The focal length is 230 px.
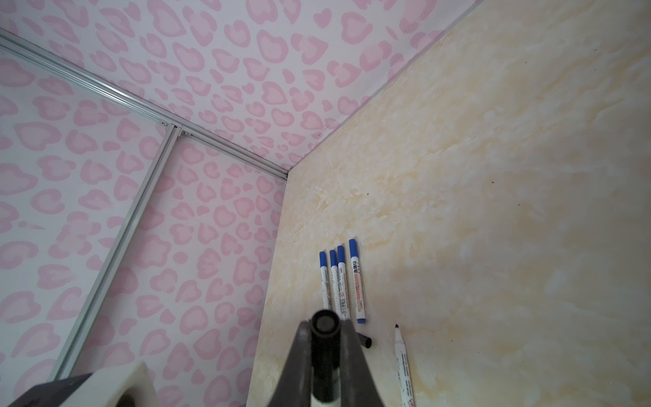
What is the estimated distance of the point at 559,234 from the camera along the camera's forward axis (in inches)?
8.54

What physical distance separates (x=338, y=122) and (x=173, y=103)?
514mm

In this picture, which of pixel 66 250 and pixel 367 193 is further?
pixel 66 250

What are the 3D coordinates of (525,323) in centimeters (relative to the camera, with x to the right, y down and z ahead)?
(19.2, 10.6, 21.7)

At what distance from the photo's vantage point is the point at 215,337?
26.39 inches

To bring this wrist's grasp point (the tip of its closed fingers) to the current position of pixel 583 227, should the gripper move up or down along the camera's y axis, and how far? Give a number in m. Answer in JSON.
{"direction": "up", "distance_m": 0.031}

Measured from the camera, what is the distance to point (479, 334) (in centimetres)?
24.2

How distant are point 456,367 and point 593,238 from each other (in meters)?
0.174

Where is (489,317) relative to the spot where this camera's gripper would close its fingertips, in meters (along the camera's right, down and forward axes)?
(0.176, 0.061, 0.146)

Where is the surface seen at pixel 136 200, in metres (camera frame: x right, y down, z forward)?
(-0.511, -0.011, 0.623)

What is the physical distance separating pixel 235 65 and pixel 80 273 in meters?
0.602

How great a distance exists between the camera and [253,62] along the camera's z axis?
0.563 m

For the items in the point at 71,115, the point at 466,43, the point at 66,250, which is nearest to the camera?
the point at 466,43

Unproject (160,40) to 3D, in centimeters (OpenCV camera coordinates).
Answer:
(-39.0, -36.6, 54.5)

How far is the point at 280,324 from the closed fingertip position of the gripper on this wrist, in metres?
0.543

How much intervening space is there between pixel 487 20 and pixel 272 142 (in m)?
0.632

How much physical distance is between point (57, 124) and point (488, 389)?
39.11 inches

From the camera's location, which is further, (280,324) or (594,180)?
(280,324)

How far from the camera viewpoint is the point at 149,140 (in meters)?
0.701

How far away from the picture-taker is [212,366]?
0.648 meters

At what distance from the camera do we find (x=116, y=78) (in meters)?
0.647

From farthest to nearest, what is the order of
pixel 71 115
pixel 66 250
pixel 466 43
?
pixel 71 115
pixel 66 250
pixel 466 43

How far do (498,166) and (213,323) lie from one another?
2.523 feet

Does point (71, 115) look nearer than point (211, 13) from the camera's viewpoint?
No

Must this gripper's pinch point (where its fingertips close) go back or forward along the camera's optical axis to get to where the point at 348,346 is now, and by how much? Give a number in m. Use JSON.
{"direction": "back", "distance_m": 0.017}

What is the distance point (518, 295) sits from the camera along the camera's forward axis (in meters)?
0.227

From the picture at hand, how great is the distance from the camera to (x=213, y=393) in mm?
632
